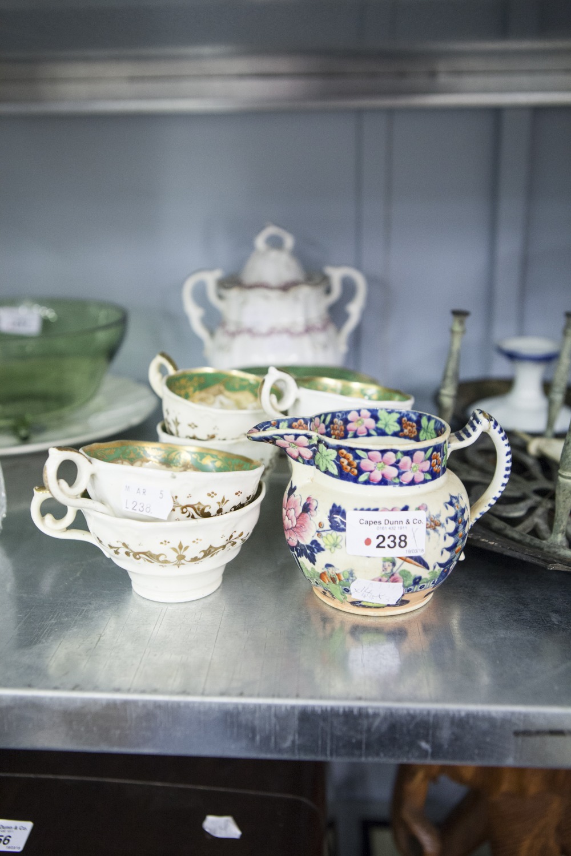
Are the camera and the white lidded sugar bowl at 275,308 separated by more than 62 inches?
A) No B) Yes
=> A)
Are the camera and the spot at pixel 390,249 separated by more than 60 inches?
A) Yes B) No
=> B)
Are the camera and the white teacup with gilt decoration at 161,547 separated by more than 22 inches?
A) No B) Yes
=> B)
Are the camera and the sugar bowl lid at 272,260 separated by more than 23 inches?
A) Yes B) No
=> A)
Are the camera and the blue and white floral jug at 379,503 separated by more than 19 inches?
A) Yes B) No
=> A)
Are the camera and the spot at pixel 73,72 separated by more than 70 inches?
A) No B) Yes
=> A)
